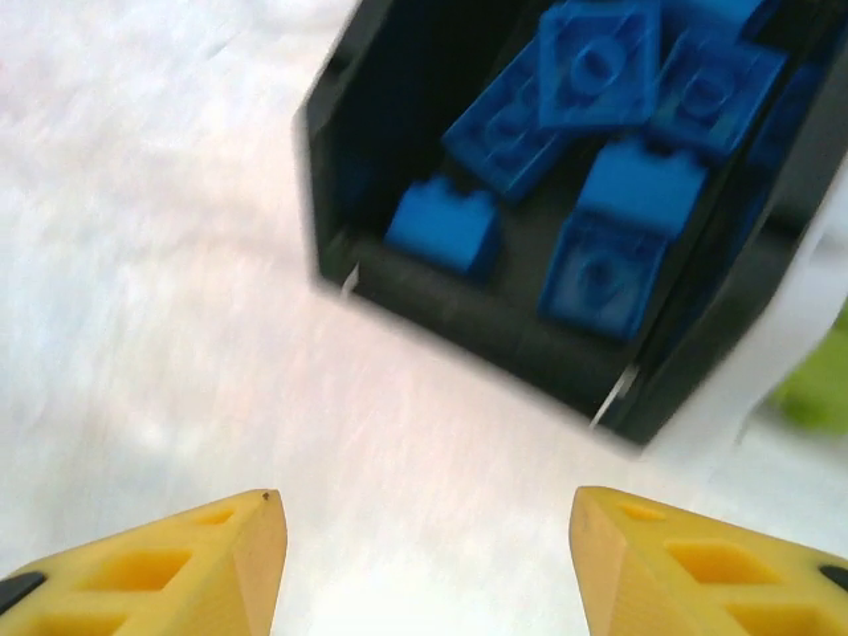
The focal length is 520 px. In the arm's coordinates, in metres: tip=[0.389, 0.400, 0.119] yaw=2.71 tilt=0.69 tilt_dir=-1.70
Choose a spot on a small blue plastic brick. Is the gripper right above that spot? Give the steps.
Small blue plastic brick: at (599, 60)
Going straight down, the gripper lands at: (492, 467)
Gap right in the picture: about 0.045 m
Gap up in the picture: about 0.132 m
Picture right, in the arm's axes = (cos(yaw), sin(yaw)) = (cos(2.71), sin(2.71)) = (-0.908, 0.418)
Picture up, in the arm's axes = (-sin(yaw), cos(yaw)) = (-0.418, -0.908)
Move = gap right * picture right + gap up * picture up = 0.045 * (-0.908, 0.418) + 0.132 * (-0.418, -0.908) = (-0.096, -0.101) m
Goal = tip + move = (0.389, 0.400) + (-0.096, -0.101) = (0.293, 0.299) m
Distance to move = sqrt((-0.096)^2 + (-0.101)^2) = 0.139 m
Lined up (within 0.02 m)? 0.139 >= 0.02, so no
